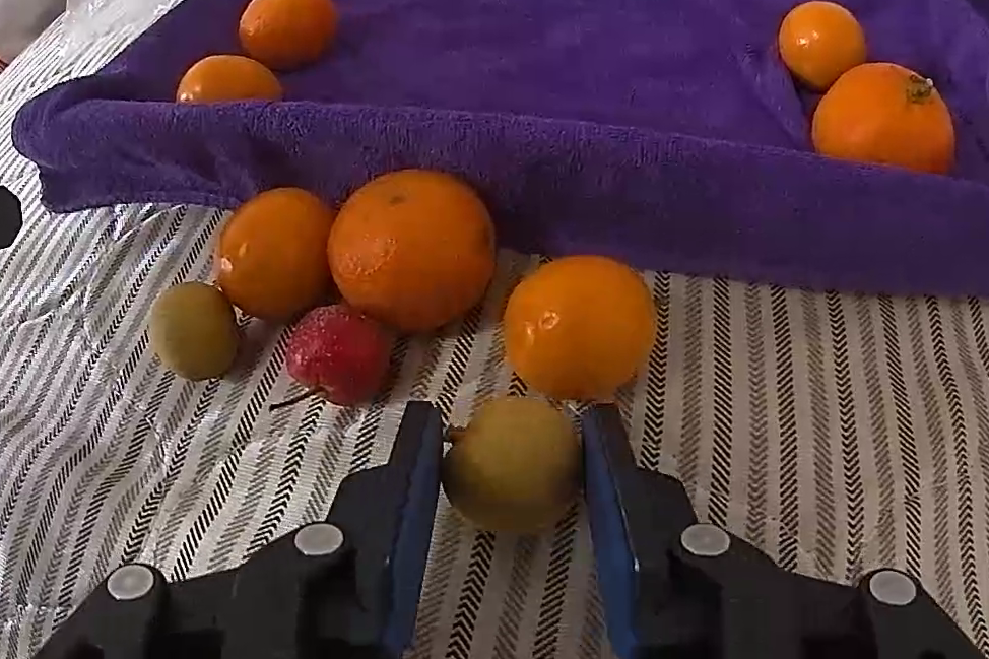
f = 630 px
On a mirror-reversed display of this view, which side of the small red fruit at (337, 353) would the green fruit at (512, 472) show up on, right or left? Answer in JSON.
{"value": "left"}

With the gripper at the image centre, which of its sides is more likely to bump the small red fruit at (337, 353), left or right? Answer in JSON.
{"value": "left"}

